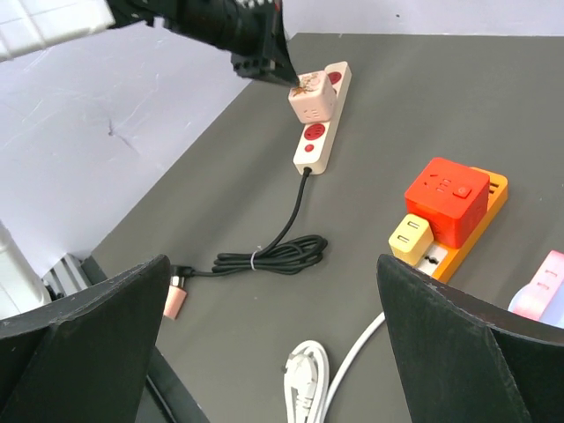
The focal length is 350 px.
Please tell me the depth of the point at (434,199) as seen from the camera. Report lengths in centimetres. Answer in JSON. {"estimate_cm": 33}
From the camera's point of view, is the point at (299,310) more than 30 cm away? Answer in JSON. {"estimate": true}
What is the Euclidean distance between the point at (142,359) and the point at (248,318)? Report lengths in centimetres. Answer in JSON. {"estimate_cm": 35}
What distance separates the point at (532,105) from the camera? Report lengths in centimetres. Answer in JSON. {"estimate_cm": 45}
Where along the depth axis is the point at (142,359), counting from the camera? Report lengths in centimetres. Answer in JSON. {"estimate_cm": 12}
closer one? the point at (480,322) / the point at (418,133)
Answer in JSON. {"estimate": "point at (480,322)"}
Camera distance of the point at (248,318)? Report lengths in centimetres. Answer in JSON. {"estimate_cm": 45}
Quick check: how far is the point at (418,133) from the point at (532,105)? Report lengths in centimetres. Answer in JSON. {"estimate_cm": 14}
